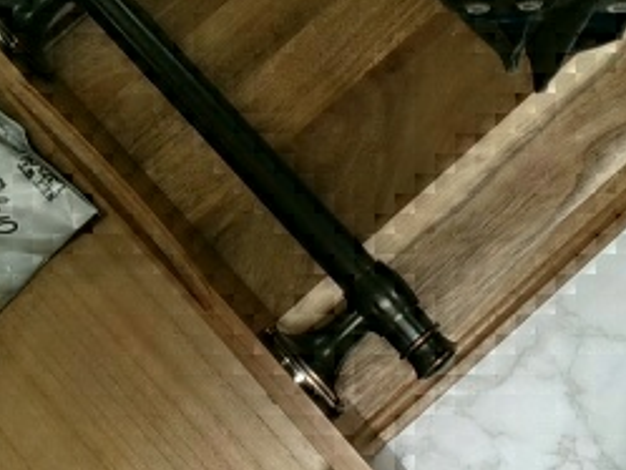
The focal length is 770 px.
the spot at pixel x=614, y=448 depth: 16.6 inches
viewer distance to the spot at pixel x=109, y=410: 16.6 inches
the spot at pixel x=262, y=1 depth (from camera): 17.8 inches
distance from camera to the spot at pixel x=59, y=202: 15.7 inches
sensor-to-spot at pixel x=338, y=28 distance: 17.6 inches
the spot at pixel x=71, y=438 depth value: 16.6 inches
